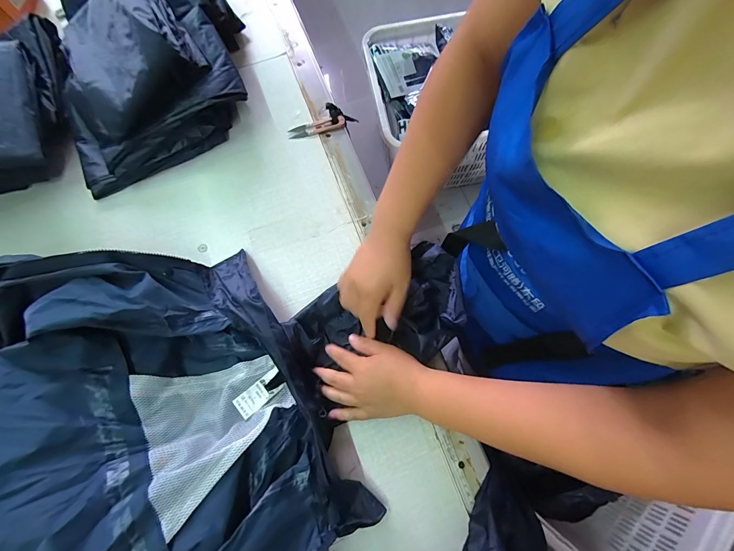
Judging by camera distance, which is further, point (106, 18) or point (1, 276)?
point (106, 18)

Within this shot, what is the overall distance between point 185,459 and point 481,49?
546 mm

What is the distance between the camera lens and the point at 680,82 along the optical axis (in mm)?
161

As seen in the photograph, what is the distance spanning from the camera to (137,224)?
542 millimetres

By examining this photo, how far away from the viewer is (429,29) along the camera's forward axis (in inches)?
54.08

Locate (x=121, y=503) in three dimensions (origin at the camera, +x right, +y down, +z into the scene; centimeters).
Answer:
(-27.2, 25.2, 35.8)

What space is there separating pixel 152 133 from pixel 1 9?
49.6cm

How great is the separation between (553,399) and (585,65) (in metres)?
0.271

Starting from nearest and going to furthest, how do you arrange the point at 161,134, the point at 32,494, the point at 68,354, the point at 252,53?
the point at 32,494, the point at 68,354, the point at 161,134, the point at 252,53

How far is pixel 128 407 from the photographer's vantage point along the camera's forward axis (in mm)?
409

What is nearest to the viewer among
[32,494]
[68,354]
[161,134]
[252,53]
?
[32,494]

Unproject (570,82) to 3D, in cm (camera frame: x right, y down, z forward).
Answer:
(12.4, -11.8, 19.8)

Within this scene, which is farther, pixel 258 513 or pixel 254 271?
pixel 254 271

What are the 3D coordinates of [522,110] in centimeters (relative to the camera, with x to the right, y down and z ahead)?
(10.4, -11.0, 21.6)

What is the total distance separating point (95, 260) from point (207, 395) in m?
0.229

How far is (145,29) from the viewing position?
1.532 feet

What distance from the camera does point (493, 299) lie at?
1.520 feet

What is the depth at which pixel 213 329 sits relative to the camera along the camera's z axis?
17.56 inches

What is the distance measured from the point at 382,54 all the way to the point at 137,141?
1.118 metres

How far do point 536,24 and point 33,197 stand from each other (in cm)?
76.3

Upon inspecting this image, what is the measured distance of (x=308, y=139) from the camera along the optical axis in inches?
23.08

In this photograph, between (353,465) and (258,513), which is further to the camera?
(353,465)

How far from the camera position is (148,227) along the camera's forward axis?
0.539 metres
